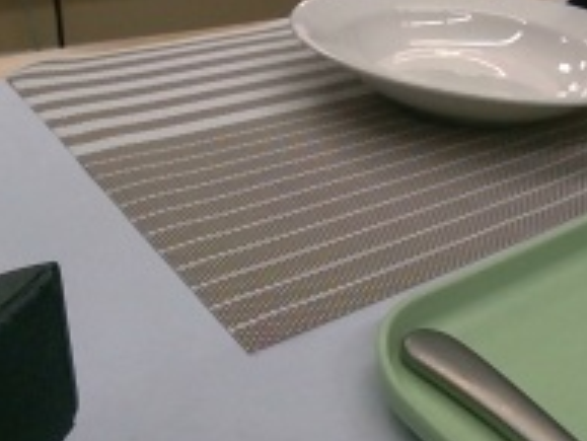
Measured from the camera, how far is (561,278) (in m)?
0.233

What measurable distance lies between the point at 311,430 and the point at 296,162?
0.157m

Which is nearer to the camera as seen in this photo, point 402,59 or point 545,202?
point 545,202

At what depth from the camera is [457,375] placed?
179 millimetres

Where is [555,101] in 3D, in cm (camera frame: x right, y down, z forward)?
(11.6, -5.2, 29.0)

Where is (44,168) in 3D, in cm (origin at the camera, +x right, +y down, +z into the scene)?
(-10.7, -2.2, 29.1)

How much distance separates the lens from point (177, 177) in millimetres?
289

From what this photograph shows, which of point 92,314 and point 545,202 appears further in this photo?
point 545,202

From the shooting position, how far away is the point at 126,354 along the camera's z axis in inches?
7.71

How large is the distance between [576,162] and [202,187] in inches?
7.14

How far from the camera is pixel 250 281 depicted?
0.752ft

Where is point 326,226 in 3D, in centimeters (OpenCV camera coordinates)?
(1.4, 0.3, 26.1)

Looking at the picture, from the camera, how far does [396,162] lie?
12.28 inches

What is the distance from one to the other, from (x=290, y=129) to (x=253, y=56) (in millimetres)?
114

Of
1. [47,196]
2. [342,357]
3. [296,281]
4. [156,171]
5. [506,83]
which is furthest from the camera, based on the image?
[506,83]

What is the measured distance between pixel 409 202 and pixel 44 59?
27.5 centimetres

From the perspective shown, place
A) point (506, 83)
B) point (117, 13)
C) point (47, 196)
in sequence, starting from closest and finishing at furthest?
point (47, 196) < point (506, 83) < point (117, 13)

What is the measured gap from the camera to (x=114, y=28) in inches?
62.09

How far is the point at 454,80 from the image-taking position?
1.284 ft

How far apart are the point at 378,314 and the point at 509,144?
0.525 ft

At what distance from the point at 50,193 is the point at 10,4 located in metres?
1.319

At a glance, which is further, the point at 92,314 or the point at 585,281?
the point at 585,281

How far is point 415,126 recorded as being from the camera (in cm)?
34.9
